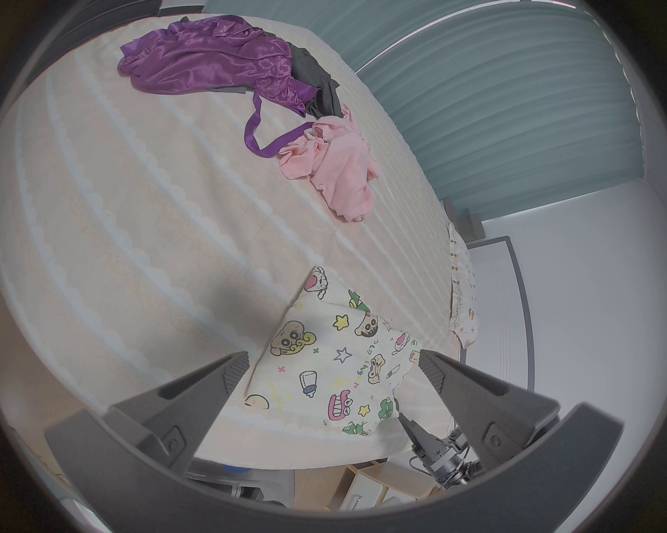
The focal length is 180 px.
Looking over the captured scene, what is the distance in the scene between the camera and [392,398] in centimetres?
28.0

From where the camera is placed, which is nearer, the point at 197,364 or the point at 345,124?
the point at 197,364

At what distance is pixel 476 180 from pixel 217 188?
5.948 feet

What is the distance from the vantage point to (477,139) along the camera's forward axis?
0.928 meters

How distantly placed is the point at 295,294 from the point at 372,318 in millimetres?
115

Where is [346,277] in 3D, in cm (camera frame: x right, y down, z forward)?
(2.6, 2.0, 31.9)

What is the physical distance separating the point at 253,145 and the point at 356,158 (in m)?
0.168

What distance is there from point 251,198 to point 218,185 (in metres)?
0.047

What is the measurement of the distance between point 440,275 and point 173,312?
2.947 ft

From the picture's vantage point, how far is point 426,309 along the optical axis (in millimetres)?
557

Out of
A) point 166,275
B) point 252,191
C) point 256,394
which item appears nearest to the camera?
point 166,275

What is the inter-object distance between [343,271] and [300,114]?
0.352 meters

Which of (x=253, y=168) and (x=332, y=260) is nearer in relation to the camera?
(x=253, y=168)

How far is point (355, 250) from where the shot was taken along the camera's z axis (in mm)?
350

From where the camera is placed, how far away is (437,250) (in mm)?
809

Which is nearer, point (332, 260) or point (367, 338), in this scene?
point (367, 338)

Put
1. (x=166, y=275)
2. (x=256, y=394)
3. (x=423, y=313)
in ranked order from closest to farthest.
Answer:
(x=166, y=275)
(x=256, y=394)
(x=423, y=313)

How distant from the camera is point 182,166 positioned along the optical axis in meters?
0.161

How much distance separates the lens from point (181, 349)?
0.444 ft

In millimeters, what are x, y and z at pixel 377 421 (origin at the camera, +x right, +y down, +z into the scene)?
(75, 259, 239)

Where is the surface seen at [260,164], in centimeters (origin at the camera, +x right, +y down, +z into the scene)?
(-10.9, -15.4, 23.8)

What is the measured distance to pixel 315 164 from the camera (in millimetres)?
276

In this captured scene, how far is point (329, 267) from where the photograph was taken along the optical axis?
294mm
